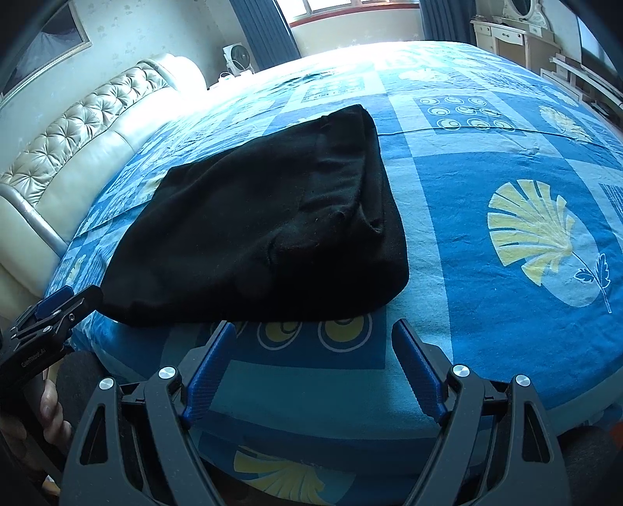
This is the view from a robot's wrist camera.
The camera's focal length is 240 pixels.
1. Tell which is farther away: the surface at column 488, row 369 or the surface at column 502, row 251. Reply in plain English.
Between the surface at column 488, row 369 and the surface at column 502, row 251, the one lying at greater depth is the surface at column 502, row 251.
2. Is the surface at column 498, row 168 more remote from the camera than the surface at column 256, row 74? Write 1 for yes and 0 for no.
0
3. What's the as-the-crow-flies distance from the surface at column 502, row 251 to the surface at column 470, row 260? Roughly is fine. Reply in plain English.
The estimated distance from the surface at column 470, row 260 to the surface at column 502, row 251 is 3cm.
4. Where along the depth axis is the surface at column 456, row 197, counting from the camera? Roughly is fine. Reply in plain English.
The distance from the camera to the surface at column 456, row 197 is 18cm.
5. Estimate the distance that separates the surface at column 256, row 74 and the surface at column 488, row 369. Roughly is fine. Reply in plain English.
The straight-line distance between the surface at column 256, row 74 and the surface at column 488, row 369 is 170cm.
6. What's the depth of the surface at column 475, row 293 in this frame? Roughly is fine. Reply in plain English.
The estimated depth of the surface at column 475, row 293 from the camera is 13cm.
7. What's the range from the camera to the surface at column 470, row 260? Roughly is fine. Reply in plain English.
Measured from the camera, the surface at column 470, row 260 is 14cm away.
